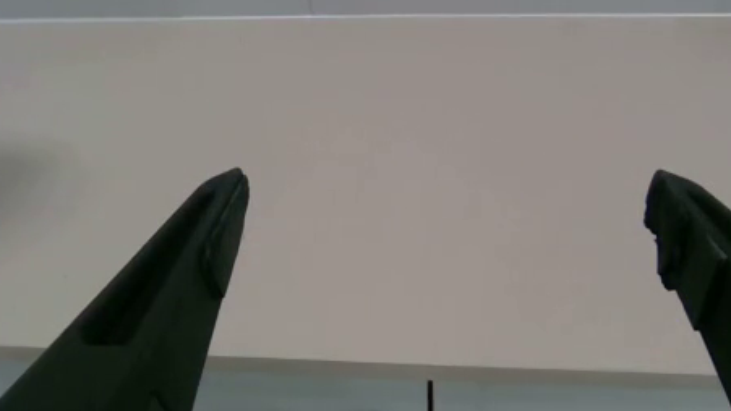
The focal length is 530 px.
camera range to point (182, 296) ... 8.7 centimetres
point (130, 107)-point (446, 170) closer to camera ... Point (446, 170)
point (547, 139) distance to camera ... 45.7 centimetres
point (321, 55) camera distance ... 59.3 centimetres
point (401, 316) depth from viewpoint ... 34.2 centimetres
point (585, 175) depth value ... 41.9 centimetres
point-to-point distance point (547, 139)–point (401, 316) ... 22.1 centimetres
